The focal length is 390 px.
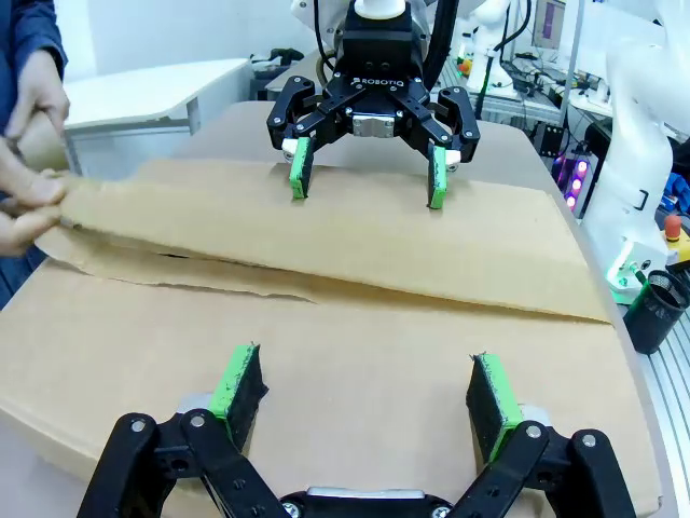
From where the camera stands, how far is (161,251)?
21.3 centimetres

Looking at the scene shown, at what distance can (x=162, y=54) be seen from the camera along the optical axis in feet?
5.908

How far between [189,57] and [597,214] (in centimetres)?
235.3

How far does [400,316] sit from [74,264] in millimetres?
192

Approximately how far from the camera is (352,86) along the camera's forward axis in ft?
0.911

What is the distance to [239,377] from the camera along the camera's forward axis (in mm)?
111

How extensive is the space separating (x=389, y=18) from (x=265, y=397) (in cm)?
26.8

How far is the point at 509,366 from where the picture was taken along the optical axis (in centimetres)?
15.8

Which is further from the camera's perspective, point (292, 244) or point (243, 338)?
point (292, 244)

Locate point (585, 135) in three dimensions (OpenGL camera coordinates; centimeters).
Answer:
(129.0, 69.2, -174.5)

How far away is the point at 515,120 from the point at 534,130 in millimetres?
95

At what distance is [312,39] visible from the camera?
252.1cm

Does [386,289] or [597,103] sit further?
[597,103]

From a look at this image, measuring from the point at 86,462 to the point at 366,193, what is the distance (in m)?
0.230

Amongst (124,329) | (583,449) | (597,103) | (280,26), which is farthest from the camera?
(280,26)

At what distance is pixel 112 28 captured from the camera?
1389mm

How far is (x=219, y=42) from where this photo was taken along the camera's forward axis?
230.5 cm

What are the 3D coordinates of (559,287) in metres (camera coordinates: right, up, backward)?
(0.117, -0.013, -0.192)

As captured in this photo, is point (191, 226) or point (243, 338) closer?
point (243, 338)

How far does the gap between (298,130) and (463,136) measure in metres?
0.114

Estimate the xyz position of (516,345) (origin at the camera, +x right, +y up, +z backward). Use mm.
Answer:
(79, -38, -167)

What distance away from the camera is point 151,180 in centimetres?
28.1

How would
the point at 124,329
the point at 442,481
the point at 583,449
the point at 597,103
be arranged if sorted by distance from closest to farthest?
the point at 583,449 < the point at 442,481 < the point at 124,329 < the point at 597,103
